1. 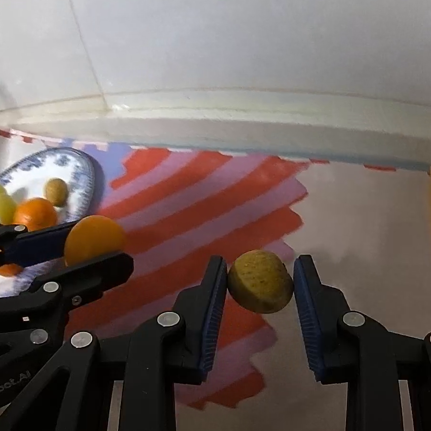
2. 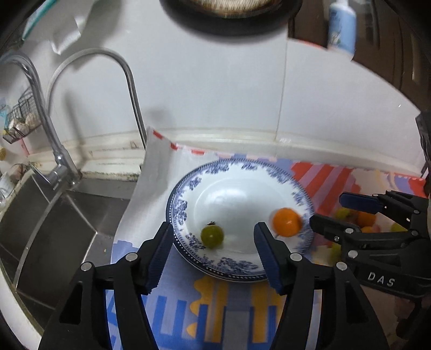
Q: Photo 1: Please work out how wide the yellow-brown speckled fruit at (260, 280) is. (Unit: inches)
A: 1.0 inches, roughly.
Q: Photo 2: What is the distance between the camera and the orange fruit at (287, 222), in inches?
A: About 7.3 inches from the camera.
